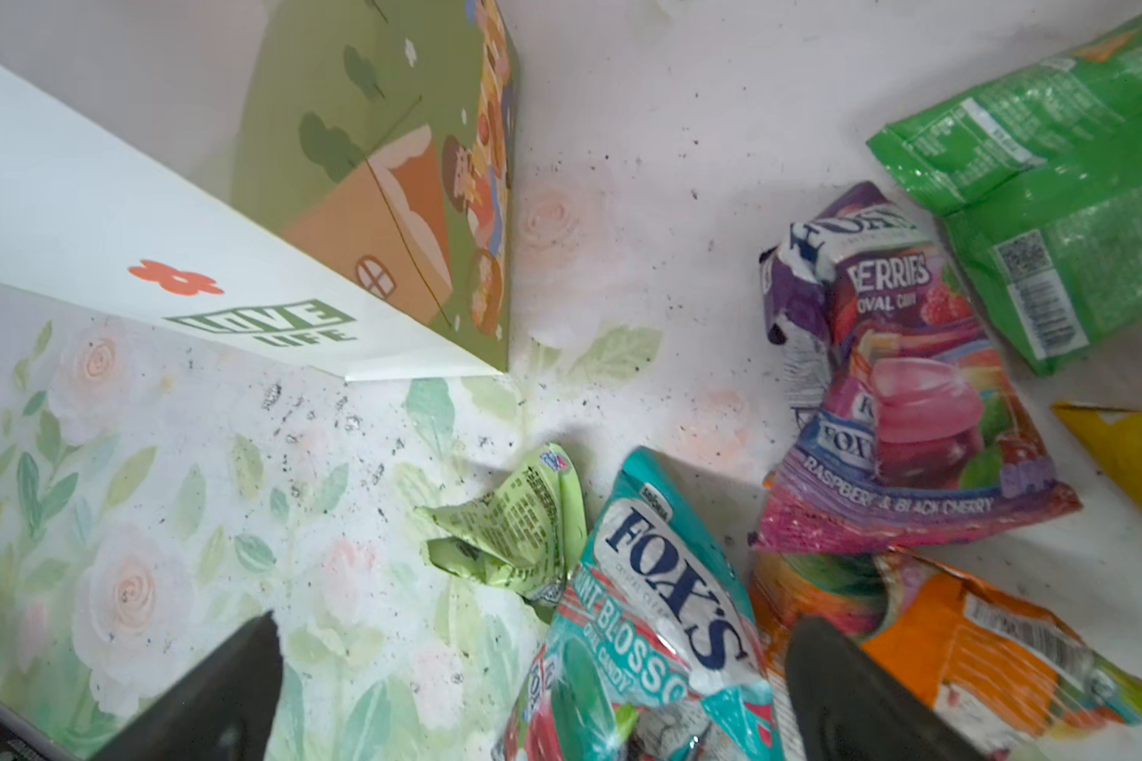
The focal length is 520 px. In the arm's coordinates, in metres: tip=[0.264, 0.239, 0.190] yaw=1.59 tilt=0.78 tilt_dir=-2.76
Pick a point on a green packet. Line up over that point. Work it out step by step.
Green packet: at (514, 545)
Spot straight below the gripper: (632, 558)
Error right in the picture ~ -0.056 m
Error up in the picture ~ 0.002 m
Picture right, in the arm's axes = (cos(yaw), sin(yaw)) = (cos(1.59), sin(1.59)) = (-0.019, 1.000)
Picture up, in the arm's axes = (-sin(yaw), cos(yaw)) = (-1.000, -0.019)
Move = error right * picture right + error up * picture up = -0.056 * (-0.019, 1.000) + 0.002 * (-1.000, -0.019) = (-0.001, -0.056) m
Target = tip + move = (0.264, 0.239) + (-0.001, -0.056) = (0.263, 0.183) m
Distance to move = sqrt((-0.001)**2 + (-0.056)**2) = 0.056 m
Lined up already (within 0.02 m)? 0.056 >= 0.02, so no
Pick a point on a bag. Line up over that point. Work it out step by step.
Bag: at (917, 461)
Spot straight below the gripper: (632, 558)
Error right in the picture ~ 0.106 m
Error up in the picture ~ 0.035 m
Picture right, in the arm's axes = (cos(yaw), sin(yaw)) = (cos(1.59), sin(1.59)) = (-0.019, 1.000)
Picture up, in the arm's axes = (-sin(yaw), cos(yaw)) = (-1.000, -0.019)
Move = error right * picture right + error up * picture up = 0.106 * (-0.019, 1.000) + 0.035 * (-1.000, -0.019) = (-0.037, 0.105) m
Target = tip + move = (0.264, 0.239) + (-0.037, 0.105) = (0.227, 0.344) m
Distance to move = sqrt((-0.037)**2 + 0.105**2) = 0.111 m
Lined up already (within 0.02 m)? 0.111 >= 0.02, so no
